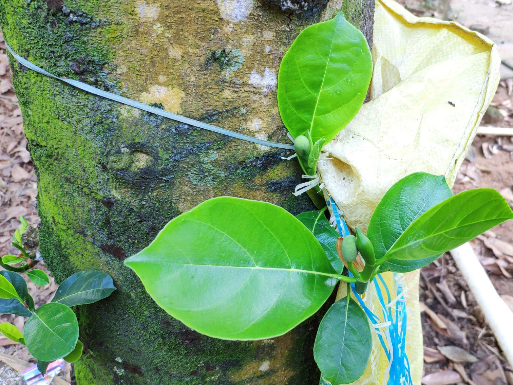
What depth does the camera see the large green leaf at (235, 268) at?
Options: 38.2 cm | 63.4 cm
38.2 cm
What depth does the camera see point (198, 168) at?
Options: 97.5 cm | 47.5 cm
47.5 cm
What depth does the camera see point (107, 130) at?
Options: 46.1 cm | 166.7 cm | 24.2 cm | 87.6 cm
46.1 cm
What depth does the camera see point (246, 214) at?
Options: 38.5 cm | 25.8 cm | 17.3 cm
38.5 cm
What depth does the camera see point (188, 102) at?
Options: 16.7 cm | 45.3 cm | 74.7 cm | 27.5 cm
45.3 cm
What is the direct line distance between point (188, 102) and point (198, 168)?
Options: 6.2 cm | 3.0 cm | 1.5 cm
6.2 cm
